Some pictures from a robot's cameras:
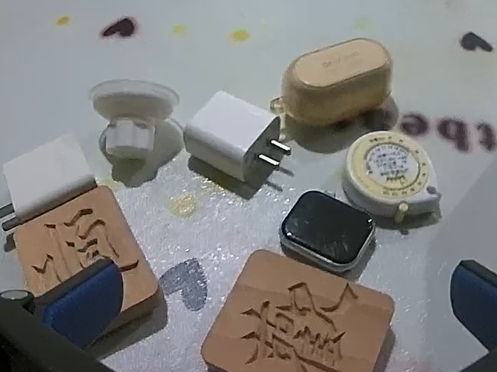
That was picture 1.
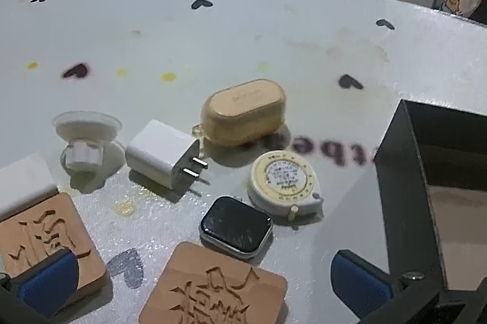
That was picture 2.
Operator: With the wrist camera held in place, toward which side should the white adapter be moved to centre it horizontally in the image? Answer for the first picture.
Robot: right
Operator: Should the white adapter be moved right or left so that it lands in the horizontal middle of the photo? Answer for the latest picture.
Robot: right
